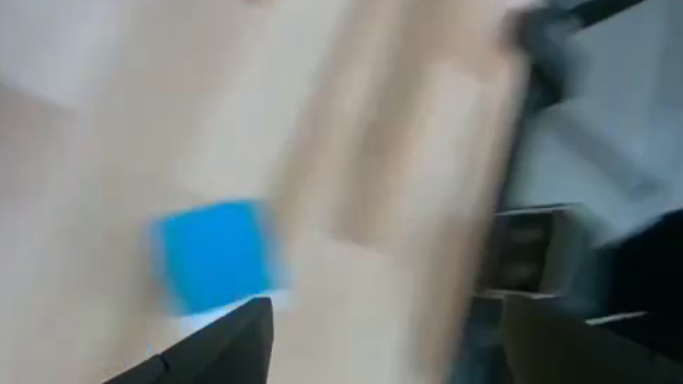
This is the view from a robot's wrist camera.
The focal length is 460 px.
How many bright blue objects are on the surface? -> One
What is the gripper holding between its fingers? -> Nothing that can be seen
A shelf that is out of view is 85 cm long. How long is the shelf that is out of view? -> The shelf is 85 cm long.
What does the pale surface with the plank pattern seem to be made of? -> Wood or wood-look laminate
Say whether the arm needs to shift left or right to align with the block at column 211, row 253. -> Should be left.
